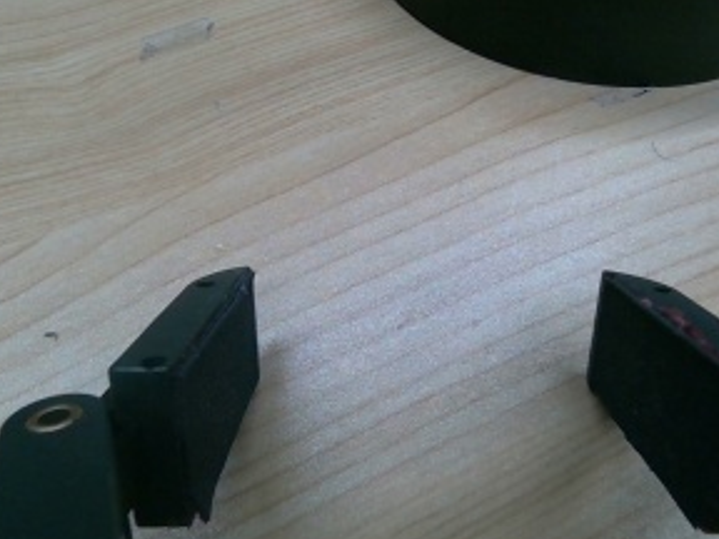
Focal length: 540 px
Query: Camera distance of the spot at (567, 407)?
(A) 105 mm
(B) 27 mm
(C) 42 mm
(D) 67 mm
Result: A
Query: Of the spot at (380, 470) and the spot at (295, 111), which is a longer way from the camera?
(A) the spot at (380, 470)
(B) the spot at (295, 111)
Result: B
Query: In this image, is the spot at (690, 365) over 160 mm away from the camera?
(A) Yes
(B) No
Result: B
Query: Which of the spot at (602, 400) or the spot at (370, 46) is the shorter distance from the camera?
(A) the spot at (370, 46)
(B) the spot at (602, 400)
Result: B
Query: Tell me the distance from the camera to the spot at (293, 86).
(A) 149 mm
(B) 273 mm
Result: A
